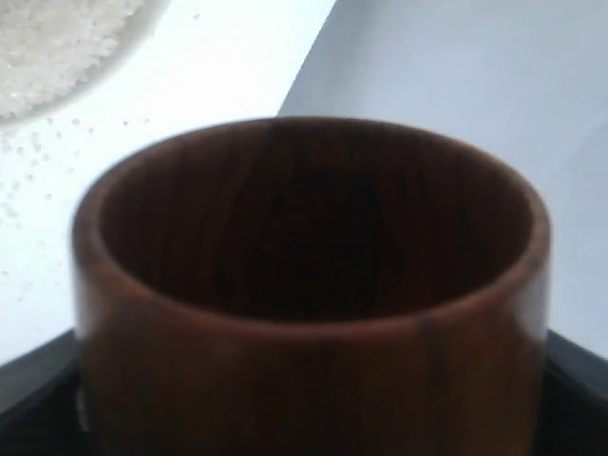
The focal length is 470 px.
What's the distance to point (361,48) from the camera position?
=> 16.4 inches
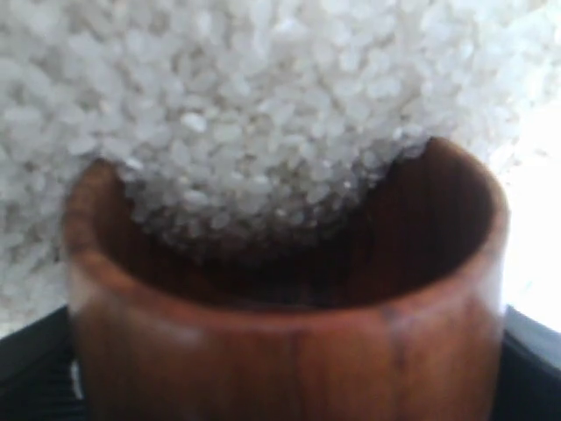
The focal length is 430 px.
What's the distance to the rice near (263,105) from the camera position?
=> 3.4 inches
